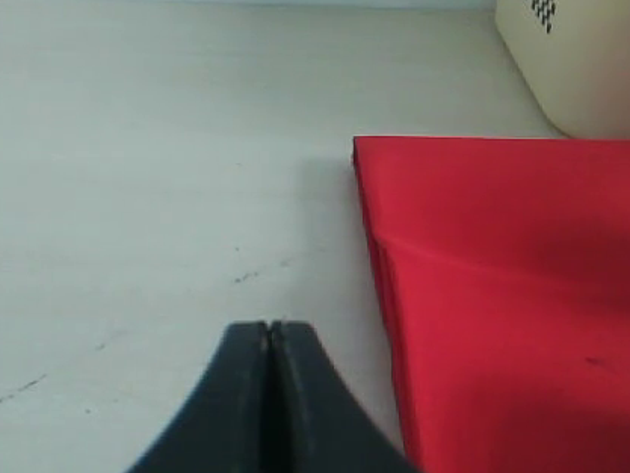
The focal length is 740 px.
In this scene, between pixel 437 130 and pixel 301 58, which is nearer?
pixel 437 130

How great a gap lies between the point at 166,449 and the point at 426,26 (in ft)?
1.994

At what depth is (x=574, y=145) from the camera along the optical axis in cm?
45.3

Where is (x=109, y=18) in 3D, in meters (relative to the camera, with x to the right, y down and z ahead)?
(-0.176, -0.187, 0.618)

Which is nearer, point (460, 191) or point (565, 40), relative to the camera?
point (460, 191)

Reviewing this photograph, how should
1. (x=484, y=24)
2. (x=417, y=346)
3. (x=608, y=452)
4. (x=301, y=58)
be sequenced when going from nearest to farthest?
(x=608, y=452), (x=417, y=346), (x=301, y=58), (x=484, y=24)

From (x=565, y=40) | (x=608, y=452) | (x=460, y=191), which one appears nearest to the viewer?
(x=608, y=452)

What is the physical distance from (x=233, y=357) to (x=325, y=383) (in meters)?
0.014

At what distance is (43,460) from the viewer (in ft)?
0.972

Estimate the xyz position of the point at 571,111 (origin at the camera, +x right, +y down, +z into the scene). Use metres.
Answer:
(0.171, -0.084, 0.506)

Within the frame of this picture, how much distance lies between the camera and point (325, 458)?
0.080 m

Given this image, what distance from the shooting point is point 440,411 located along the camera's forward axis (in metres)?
0.312

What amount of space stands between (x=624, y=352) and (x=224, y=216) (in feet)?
0.694

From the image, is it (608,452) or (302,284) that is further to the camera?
(302,284)

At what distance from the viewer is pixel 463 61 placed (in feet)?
1.939

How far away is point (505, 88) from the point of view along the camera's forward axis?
0.561 metres

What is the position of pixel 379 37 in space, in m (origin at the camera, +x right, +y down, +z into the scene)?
(0.055, -0.168, 0.620)

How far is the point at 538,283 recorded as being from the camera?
383mm

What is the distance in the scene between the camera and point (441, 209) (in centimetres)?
41.0

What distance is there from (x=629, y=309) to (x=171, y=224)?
0.237 m

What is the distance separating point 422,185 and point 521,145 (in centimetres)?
7.3

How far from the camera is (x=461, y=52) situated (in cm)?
60.5

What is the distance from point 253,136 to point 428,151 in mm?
118
